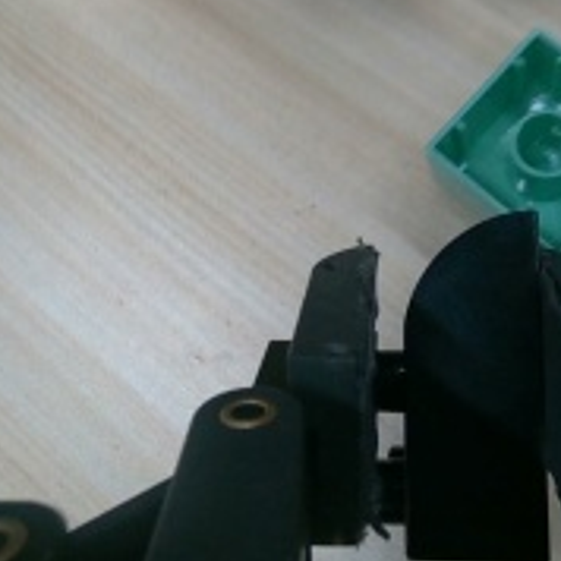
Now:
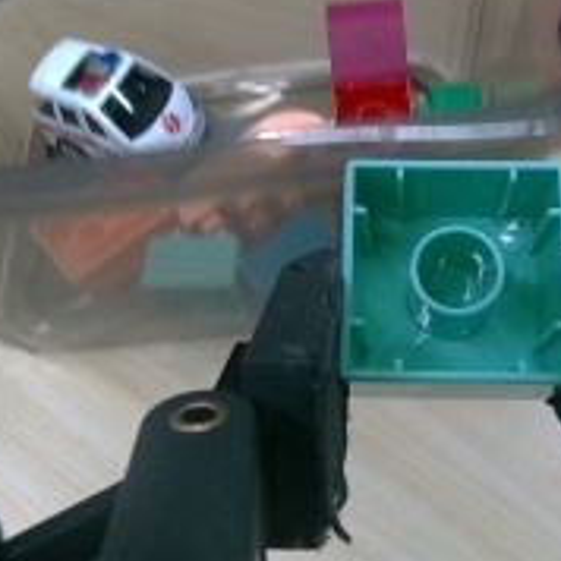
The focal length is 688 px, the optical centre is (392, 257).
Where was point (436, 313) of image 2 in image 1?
moved
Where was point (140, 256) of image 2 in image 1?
out of view
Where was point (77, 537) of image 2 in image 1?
on the gripper
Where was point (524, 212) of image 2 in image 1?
moved
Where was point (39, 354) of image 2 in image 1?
out of view
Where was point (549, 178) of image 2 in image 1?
moved
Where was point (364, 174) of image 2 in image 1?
moved
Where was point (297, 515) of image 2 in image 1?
on the gripper
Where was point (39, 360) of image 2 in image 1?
out of view
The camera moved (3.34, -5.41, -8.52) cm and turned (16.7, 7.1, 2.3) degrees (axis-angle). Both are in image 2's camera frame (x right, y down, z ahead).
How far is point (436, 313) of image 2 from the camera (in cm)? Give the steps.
Match in image 1: it moved, so can't triangulate
Estimated depth ≈ 9.3 cm
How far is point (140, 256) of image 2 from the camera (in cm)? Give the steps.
Match in image 1: out of view, so can't triangulate
Estimated depth ≈ 18.0 cm
